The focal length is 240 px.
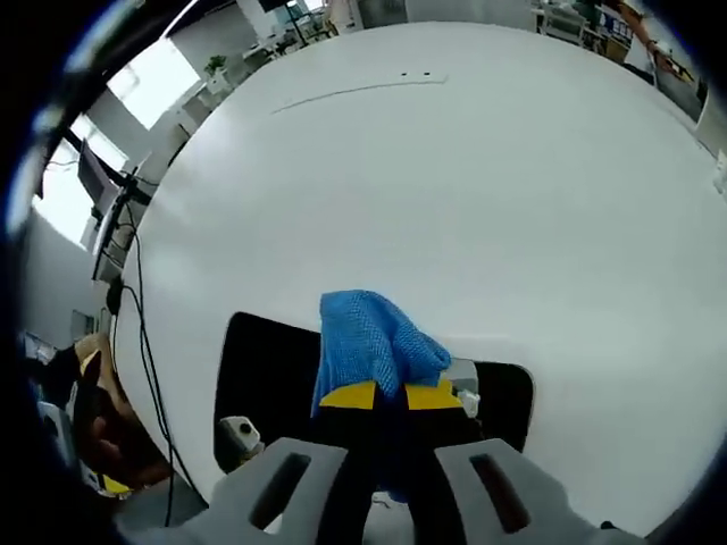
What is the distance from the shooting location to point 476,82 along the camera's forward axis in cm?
23.0

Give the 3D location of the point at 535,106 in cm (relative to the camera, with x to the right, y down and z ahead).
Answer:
(19.9, -21.4, 19.1)

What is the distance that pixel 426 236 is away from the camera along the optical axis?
0.16 metres

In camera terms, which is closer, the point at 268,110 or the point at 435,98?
the point at 435,98

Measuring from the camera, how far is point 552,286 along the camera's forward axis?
12.8 cm

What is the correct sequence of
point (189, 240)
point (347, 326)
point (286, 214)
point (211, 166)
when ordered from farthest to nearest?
point (211, 166)
point (189, 240)
point (286, 214)
point (347, 326)

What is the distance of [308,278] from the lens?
6.92 inches

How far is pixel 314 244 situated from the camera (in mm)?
186

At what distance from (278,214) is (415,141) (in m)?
0.15

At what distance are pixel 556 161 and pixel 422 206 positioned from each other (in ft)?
0.48

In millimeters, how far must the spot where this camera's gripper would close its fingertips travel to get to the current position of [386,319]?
35

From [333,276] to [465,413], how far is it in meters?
0.13

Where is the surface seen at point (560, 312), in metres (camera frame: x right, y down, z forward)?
(0.119, 0.023, 0.121)

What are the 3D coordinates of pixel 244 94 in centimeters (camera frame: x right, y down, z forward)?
(-39.2, -54.3, 47.5)

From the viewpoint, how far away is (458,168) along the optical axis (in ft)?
0.59

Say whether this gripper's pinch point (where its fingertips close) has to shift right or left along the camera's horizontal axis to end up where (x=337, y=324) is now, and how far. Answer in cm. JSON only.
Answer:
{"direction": "left", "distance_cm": 3.2}

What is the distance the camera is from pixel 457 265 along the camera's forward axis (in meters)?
0.15

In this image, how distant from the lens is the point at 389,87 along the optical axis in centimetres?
26.1

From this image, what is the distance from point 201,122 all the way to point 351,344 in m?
4.66

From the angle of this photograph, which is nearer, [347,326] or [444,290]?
[347,326]

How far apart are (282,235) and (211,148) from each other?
383mm

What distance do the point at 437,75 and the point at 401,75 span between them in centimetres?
5.7

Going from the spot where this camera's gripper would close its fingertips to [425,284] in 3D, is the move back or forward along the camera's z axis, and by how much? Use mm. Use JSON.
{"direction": "forward", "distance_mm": 24}

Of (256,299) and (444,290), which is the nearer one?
(444,290)

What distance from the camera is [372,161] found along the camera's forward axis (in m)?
0.20

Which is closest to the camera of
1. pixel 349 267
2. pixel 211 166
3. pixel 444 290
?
pixel 444 290

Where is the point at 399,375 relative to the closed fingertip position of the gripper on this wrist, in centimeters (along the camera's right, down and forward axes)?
(-0.1, -0.9, -2.2)
